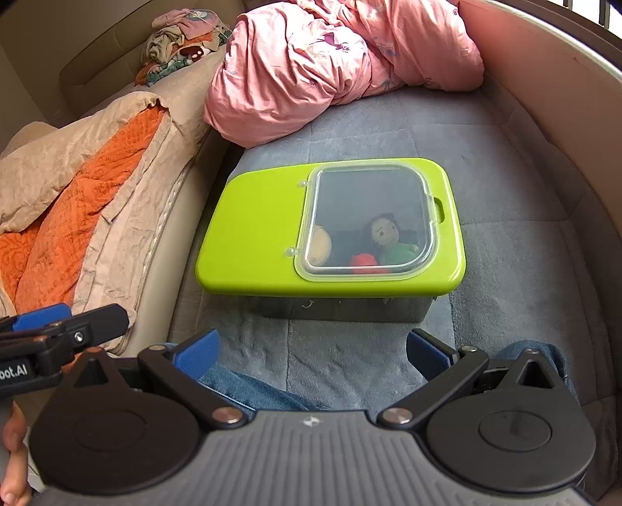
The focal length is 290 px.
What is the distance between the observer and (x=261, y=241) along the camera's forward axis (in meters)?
0.406

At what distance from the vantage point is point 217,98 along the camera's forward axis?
0.699 metres

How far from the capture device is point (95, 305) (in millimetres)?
562

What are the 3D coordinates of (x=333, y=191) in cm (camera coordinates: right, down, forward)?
(2.7, -11.2, 42.3)

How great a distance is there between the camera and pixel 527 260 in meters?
0.406

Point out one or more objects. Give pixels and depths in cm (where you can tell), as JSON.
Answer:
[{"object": "clear hinged window", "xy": [369, 217]}, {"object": "curved pinkish-beige wall", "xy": [551, 101]}, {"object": "green-lidded box", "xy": [331, 241], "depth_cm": 37.8}]

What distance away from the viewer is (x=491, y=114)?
0.645 meters

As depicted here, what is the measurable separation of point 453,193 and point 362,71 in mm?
453

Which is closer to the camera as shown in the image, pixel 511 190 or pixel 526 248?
pixel 526 248

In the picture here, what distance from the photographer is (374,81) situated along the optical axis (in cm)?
74.4

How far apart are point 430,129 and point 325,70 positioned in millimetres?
311

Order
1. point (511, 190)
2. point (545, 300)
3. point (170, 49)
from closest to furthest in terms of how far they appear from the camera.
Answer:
point (545, 300) → point (511, 190) → point (170, 49)

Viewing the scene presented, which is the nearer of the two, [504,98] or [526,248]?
[526,248]

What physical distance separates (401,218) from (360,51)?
59.0 centimetres

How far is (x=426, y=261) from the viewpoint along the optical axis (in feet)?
1.099

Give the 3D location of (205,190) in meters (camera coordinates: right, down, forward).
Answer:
(-0.459, -0.319, 1.131)

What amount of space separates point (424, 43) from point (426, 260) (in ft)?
2.188

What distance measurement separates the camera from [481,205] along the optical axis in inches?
19.49
